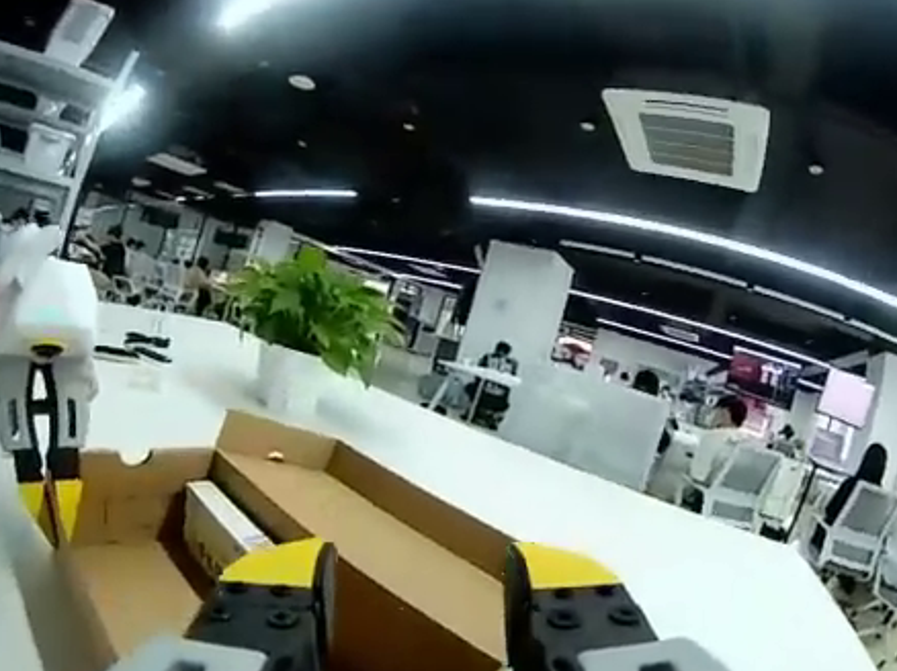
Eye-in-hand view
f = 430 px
Discarding the one that sits higher in the picture, which of the green plant at pixel <304, 305> or the ceiling air vent at pixel <701, 140> is kept?

The green plant.

Cutting a strip off one side of this photo to lose the ceiling air vent at pixel <701, 140> but keep the green plant at pixel <304, 305>, which side should I cut, left or right?

Right.

Which side of the ceiling air vent at pixel <701, 140> would you tap to send it away from the middle of the picture, right or left?

Left.

